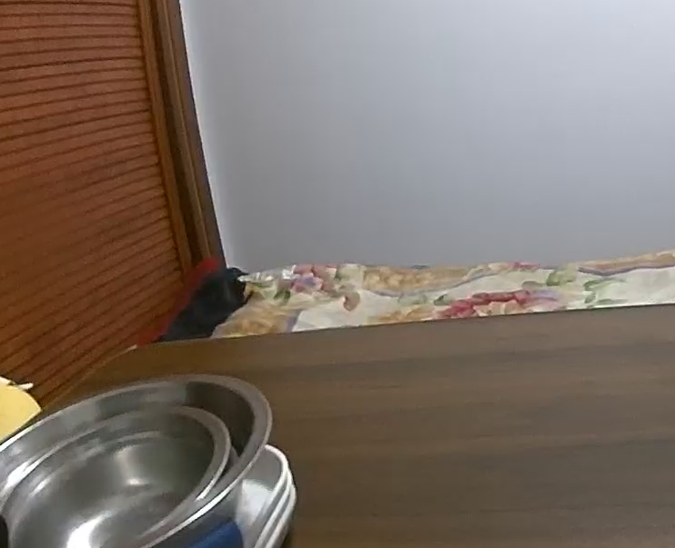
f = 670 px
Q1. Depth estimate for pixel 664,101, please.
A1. 201 centimeters.

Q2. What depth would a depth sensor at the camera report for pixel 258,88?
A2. 252 centimeters.

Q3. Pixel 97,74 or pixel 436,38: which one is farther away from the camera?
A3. Pixel 436,38.

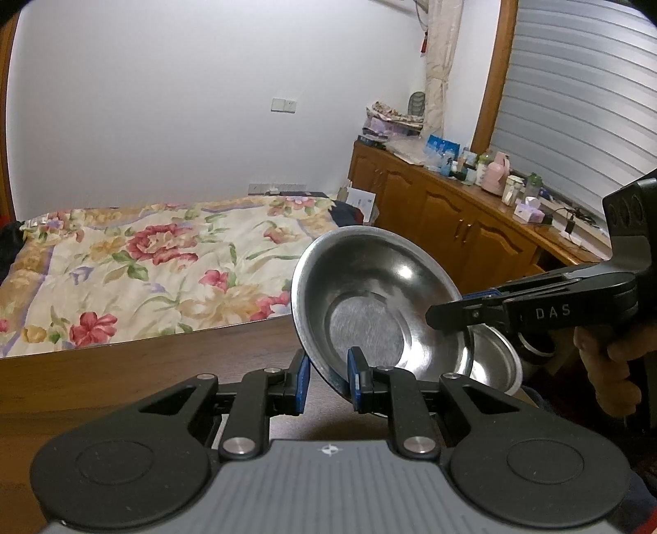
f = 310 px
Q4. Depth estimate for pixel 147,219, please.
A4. 103 centimeters.

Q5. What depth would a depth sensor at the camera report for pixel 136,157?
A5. 151 centimeters.

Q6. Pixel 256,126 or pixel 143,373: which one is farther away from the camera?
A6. Pixel 256,126.

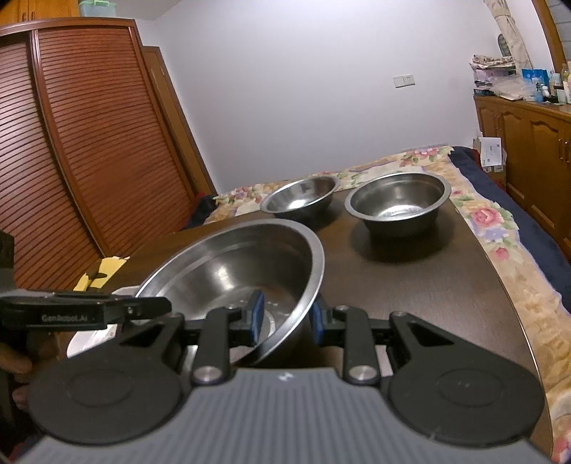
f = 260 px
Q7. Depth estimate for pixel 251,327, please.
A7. 10 centimeters.

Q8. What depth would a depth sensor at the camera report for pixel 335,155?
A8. 217 centimeters.

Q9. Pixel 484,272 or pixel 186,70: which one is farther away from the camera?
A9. Pixel 186,70.

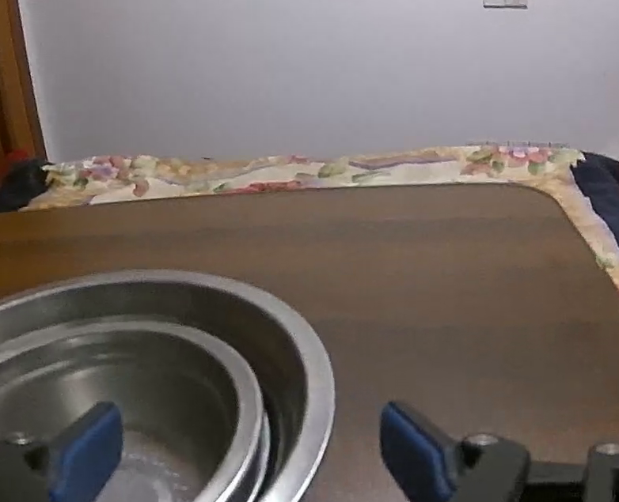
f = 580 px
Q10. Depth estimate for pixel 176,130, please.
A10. 235 centimeters.

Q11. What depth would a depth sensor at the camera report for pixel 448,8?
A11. 202 centimeters.

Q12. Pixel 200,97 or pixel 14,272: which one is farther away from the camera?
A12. Pixel 200,97.

